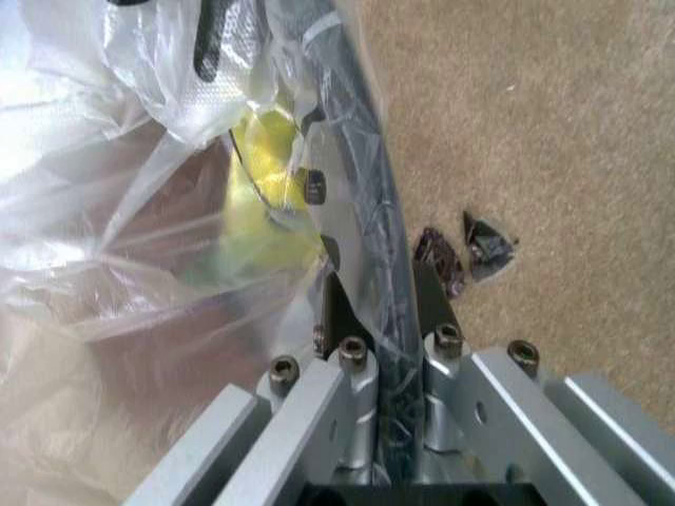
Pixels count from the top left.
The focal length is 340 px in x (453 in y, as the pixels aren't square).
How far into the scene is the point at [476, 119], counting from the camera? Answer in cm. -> 38.9
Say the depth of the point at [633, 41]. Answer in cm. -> 33.9
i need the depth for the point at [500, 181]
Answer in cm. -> 37.8
